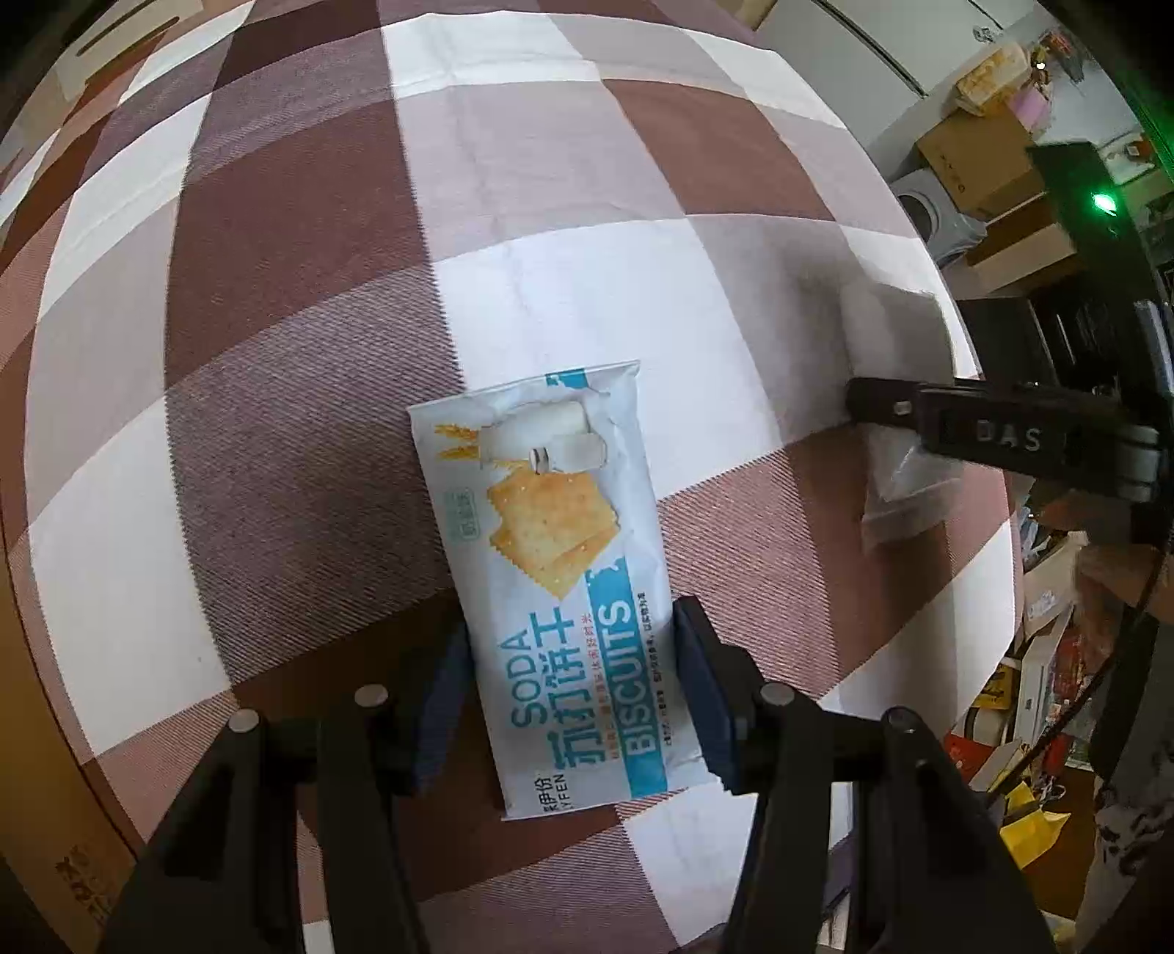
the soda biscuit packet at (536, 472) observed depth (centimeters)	11
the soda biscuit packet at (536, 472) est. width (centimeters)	5
